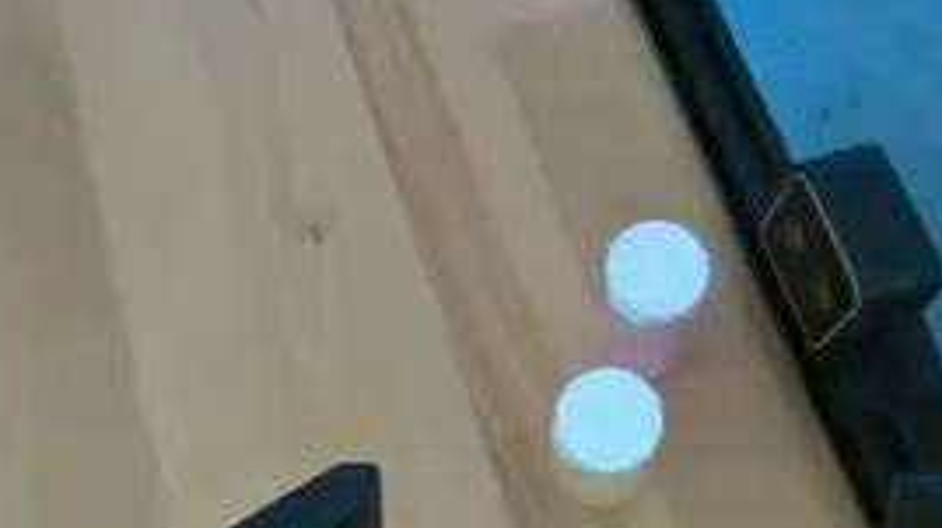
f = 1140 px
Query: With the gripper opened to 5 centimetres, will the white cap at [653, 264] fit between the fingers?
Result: Yes
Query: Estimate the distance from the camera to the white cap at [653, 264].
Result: Approximately 29.5 centimetres.
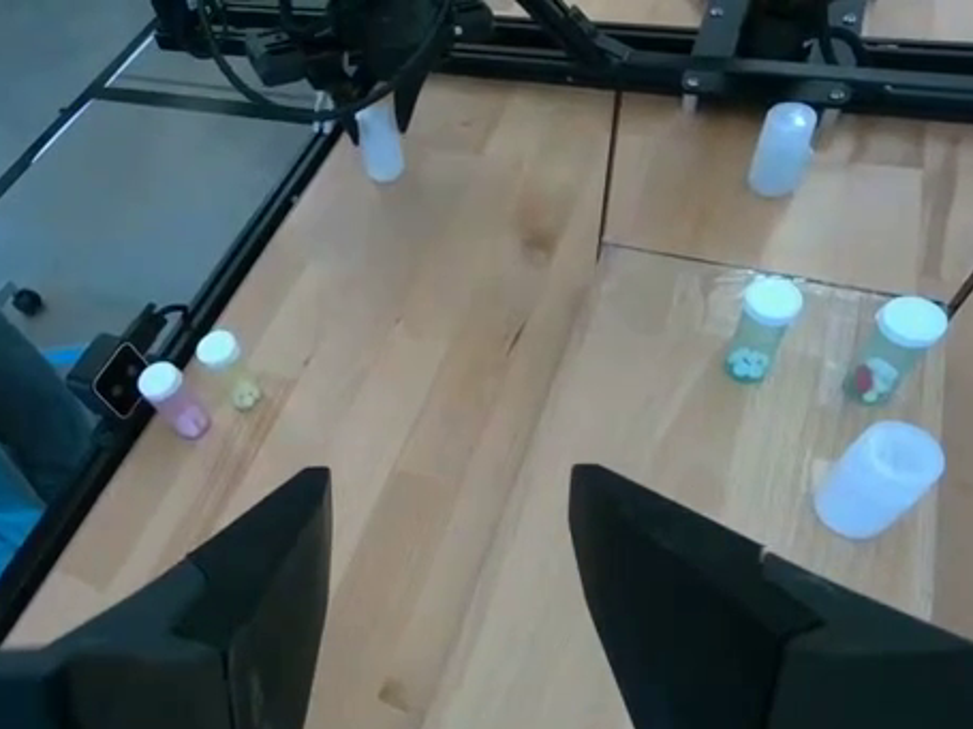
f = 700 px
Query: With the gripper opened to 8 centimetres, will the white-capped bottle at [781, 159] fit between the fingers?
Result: Yes
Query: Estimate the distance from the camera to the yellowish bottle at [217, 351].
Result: Approximately 44.7 centimetres.
